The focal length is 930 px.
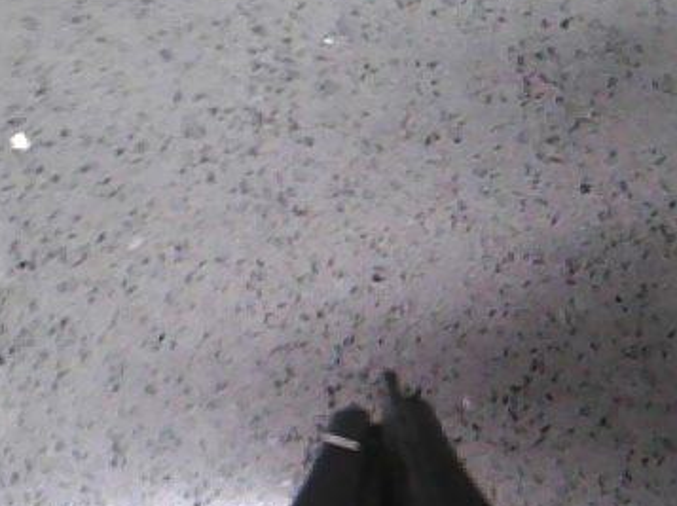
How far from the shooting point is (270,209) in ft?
0.771

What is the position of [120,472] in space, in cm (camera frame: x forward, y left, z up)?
(23.3, 5.3, -5.4)

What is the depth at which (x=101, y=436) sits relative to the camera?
234 millimetres

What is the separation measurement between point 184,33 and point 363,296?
0.270 ft

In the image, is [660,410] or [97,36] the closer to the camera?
[660,410]

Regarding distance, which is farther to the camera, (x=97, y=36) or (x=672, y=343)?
(x=97, y=36)

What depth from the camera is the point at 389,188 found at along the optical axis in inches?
9.15

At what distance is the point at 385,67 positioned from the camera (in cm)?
23.5

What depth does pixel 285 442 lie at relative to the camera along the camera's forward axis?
0.230 meters

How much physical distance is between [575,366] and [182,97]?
0.119m

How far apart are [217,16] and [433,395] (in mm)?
111

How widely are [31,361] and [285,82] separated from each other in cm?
9.4

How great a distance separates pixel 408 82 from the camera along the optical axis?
23.4 centimetres

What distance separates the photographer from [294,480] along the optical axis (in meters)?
0.228

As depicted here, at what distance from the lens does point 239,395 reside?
0.760 feet

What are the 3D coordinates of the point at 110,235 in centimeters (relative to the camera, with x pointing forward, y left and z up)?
(23.8, 5.7, 0.4)

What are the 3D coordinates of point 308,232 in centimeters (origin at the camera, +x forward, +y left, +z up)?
(23.4, 0.8, 0.5)

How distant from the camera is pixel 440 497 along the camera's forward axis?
90 mm

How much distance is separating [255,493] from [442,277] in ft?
0.227

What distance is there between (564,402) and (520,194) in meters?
0.051
